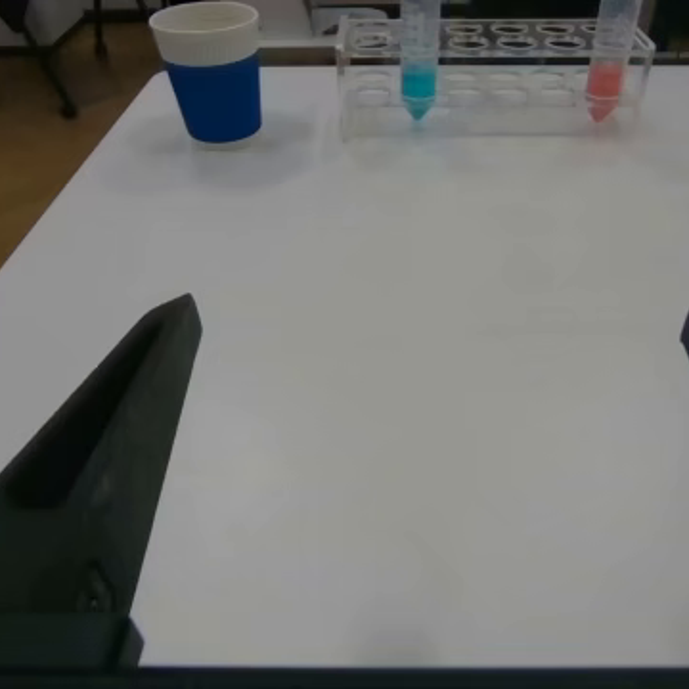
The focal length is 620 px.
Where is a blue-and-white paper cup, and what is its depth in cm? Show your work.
Pixel: (222, 98)
Endpoints: (169, 75), (257, 72)
Size in the image = sqrt((257 - 169)^2 + (75 - 72)^2) = 88 px
True size: about 6.3 cm
Depth = focal length * true size / size in the image = 620 * 6.3 / 88 = 44.4 cm
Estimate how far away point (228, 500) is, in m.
0.260
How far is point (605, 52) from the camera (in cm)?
46.3
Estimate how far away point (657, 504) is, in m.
0.258
